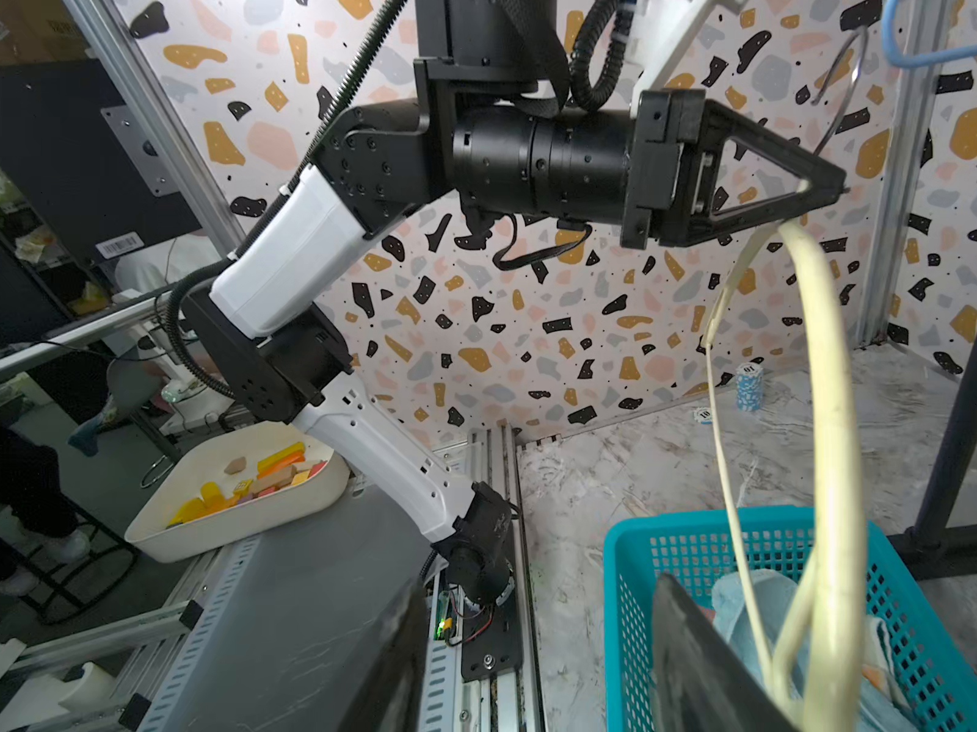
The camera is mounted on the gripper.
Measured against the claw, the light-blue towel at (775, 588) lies right.
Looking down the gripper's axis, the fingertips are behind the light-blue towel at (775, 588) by 17.3 centimeters.
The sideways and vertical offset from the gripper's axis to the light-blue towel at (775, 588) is 20.0 centimeters to the right and 23.0 centimeters down.
